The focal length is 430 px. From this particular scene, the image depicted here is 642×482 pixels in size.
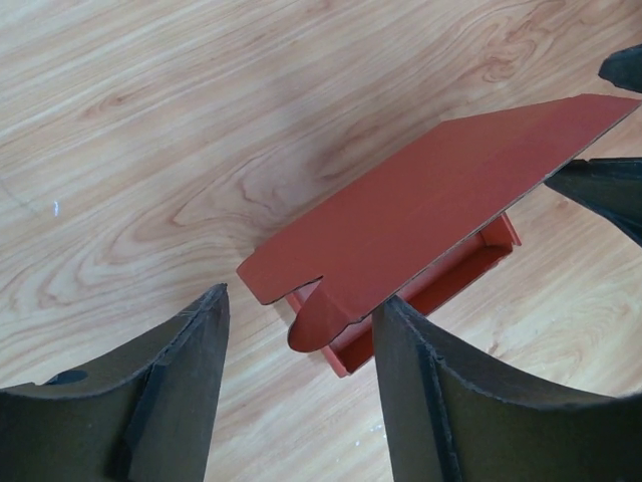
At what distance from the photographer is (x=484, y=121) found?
199mm

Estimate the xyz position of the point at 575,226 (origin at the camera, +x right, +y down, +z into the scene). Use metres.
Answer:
(0.170, -0.010, 0.296)

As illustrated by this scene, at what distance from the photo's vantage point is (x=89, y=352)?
0.22 m

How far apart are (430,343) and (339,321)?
36 mm

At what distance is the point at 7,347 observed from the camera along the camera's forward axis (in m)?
0.21

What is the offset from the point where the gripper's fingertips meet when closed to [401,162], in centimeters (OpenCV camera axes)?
(4.6, -5.7, 6.3)

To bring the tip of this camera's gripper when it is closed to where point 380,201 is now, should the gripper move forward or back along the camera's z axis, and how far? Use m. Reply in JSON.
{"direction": "forward", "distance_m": 0.026}

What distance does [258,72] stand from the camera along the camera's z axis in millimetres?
238

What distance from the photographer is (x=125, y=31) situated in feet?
0.72

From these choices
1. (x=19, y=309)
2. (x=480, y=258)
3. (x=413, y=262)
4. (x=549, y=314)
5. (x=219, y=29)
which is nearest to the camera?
(x=413, y=262)

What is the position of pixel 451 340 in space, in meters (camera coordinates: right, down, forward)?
(0.030, 0.023, 0.100)

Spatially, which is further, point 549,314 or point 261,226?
point 549,314

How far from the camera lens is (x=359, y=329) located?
0.25 m

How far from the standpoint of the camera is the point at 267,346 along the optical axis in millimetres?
241

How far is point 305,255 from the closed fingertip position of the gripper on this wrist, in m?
0.02

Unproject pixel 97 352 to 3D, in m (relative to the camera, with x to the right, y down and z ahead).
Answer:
(-0.115, 0.058, 0.217)

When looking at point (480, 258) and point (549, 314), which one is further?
point (549, 314)

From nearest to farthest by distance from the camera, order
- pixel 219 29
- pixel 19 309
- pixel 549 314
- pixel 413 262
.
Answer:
1. pixel 413 262
2. pixel 19 309
3. pixel 219 29
4. pixel 549 314

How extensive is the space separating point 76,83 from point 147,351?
0.18 meters

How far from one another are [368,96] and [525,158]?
0.13m

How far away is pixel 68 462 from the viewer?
0.05 metres

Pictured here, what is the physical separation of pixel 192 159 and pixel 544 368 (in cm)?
25.9

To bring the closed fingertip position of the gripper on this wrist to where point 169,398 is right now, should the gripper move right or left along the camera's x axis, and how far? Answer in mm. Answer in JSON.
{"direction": "left", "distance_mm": 22}

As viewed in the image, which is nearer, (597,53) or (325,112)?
(325,112)

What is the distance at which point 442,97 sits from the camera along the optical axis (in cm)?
26.8

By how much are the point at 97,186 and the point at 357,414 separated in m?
0.19

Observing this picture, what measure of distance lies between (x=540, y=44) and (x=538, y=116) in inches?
6.14
